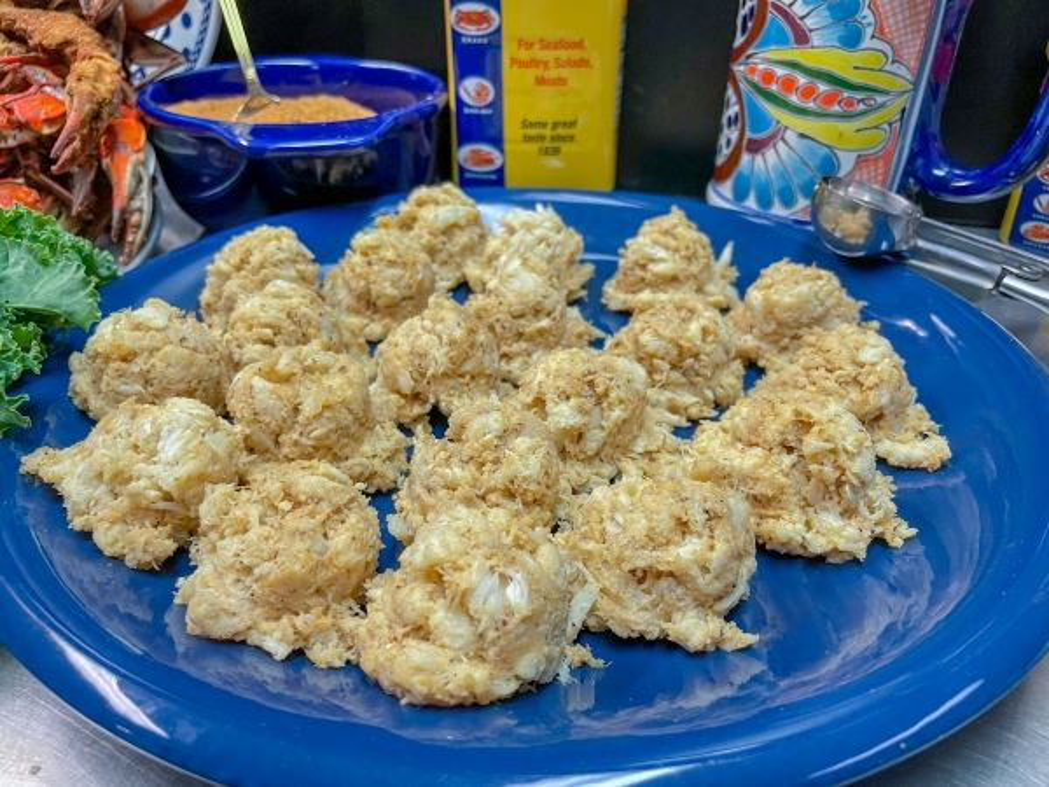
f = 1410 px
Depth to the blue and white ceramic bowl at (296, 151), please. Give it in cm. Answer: 55.9 cm
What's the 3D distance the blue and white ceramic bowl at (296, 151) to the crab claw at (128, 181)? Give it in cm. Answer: 7.4 cm
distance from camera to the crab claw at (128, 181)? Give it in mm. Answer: 576 mm
